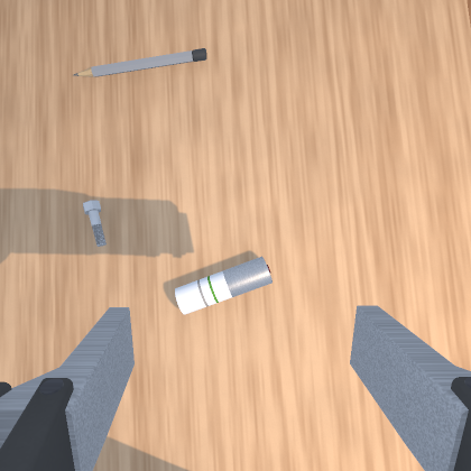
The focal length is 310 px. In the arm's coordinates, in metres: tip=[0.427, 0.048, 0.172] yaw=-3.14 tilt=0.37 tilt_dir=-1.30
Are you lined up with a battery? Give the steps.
Battery: pixel (223, 285)
Spot straight below the gripper: (243, 303)
Gap right in the picture ≈ -0.014 m
Gap up in the picture ≈ 0.015 m
Picture right, in the arm's axes = (cos(yaw), sin(yaw)) = (cos(-3.14), sin(-3.14)) = (-1.000, -0.002)
Picture up, in the arm's axes = (-sin(yaw), cos(yaw)) = (0.002, -1.000)
Move = gap right × picture right + gap up × picture up = -0.014 × (-1.000, -0.002) + 0.015 × (0.002, -1.000) = (0.014, -0.015) m
Goal = tip + move = (0.427, 0.048) + (0.014, -0.015) = (0.441, 0.033) m
Length of the move = √(0.014² + (-0.015)²) = 0.021 m
Lined up (within 0.02 m)? 0.021 ≥ 0.02, so no
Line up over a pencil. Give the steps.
Pencil: pixel (145, 63)
Spot straight below the gripper: (243, 303)
Gap right in the picture ≈ -0.077 m
Gap up in the picture ≈ 0.199 m
Picture right, in the arm's axes = (cos(yaw), sin(yaw)) = (cos(-3.14), sin(-3.14)) = (-1.000, -0.002)
Picture up, in the arm's axes = (-sin(yaw), cos(yaw)) = (0.002, -1.000)
Move = gap right × picture right + gap up × picture up = -0.077 × (-1.000, -0.002) + 0.199 × (0.002, -1.000) = (0.077, -0.199) m
Goal = tip + move = (0.427, 0.048) + (0.077, -0.199) = (0.504, -0.151) m
Length of the move = √(0.077² + (-0.199)²) = 0.213 m
Lined up to begin with (within 0.02 m)? 0.213 ≥ 0.02, so no
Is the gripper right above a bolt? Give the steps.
Bolt: pixel (95, 221)
Spot straight below the gripper: (243, 303)
Gap right in the picture ≈ -0.117 m
Gap up in the picture ≈ 0.066 m
Picture right, in the arm's axes = (cos(yaw), sin(yaw)) = (cos(-3.14), sin(-3.14)) = (-1.000, -0.002)
Picture up, in the arm's axes = (-sin(yaw), cos(yaw)) = (0.002, -1.000)
Move = gap right × picture right + gap up × picture up = -0.117 × (-1.000, -0.002) + 0.066 × (0.002, -1.000) = (0.117, -0.066) m
Goal = tip + move = (0.427, 0.048) + (0.117, -0.066) = (0.544, -0.018) m
Length of the move = √(0.117² + (-0.066)²) = 0.134 m
Lined up (within 0.02 m)? 0.134 ≥ 0.02, so no
